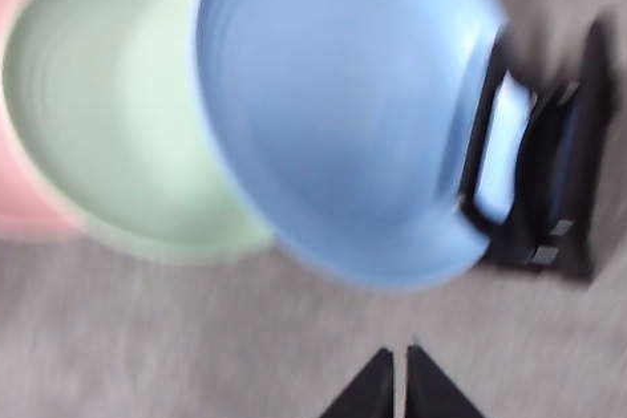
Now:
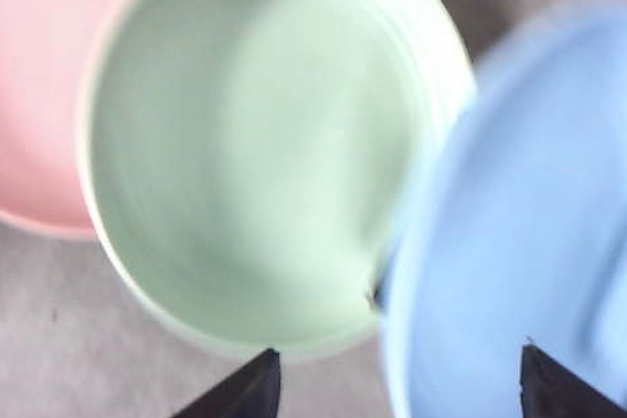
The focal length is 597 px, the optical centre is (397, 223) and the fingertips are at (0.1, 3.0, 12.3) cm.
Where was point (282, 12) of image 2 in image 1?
[153, 12]
